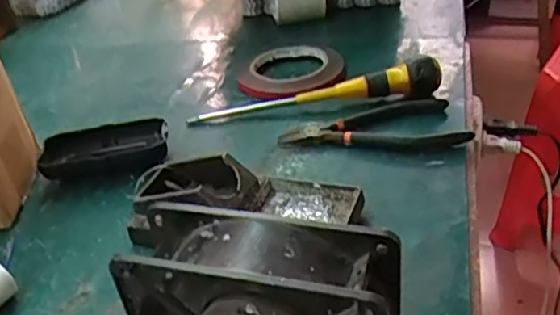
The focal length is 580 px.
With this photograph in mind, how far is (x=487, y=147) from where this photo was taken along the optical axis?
1.899ft

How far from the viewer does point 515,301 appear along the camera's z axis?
1321 mm

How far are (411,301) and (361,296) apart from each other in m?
0.160

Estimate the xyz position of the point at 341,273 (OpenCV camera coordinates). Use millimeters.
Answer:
(26, 49, 245)

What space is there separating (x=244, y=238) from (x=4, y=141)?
31.1cm

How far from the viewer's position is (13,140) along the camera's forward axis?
0.488 meters

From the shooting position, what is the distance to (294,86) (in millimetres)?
585

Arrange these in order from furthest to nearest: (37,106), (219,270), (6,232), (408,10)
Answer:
(408,10) > (37,106) > (6,232) > (219,270)

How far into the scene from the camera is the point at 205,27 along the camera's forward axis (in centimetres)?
102.1

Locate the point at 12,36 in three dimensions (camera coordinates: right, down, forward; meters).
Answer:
(-0.390, -0.176, 0.846)

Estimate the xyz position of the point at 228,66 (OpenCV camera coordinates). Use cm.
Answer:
(-6.0, -10.6, 67.8)

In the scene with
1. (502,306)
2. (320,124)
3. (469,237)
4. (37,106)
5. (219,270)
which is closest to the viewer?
(219,270)

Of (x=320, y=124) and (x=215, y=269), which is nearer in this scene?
(x=215, y=269)

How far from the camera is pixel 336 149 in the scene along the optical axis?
19.85 inches

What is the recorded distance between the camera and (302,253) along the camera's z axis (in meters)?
0.245

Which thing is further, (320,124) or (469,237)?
(320,124)

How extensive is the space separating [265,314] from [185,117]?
1.194 feet

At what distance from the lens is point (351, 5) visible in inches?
30.53

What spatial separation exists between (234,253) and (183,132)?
12.92 inches

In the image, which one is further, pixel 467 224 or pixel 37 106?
pixel 37 106

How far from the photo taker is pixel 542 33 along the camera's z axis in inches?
74.68

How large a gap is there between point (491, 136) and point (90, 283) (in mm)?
405

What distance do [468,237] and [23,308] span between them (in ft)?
1.008
